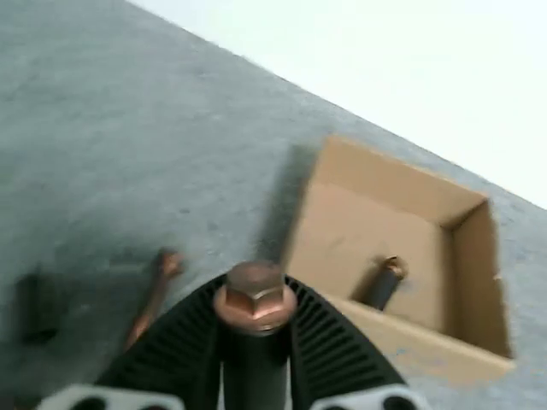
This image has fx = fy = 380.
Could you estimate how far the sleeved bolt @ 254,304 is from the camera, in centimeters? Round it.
Depth: 10 cm.
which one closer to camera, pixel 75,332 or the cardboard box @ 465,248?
That would be pixel 75,332.
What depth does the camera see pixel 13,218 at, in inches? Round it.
Its depth is about 10 in.
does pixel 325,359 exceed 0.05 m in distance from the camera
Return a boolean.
True
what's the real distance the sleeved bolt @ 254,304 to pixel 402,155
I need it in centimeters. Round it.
About 36 cm, straight-line.
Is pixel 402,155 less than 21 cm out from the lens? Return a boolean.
False
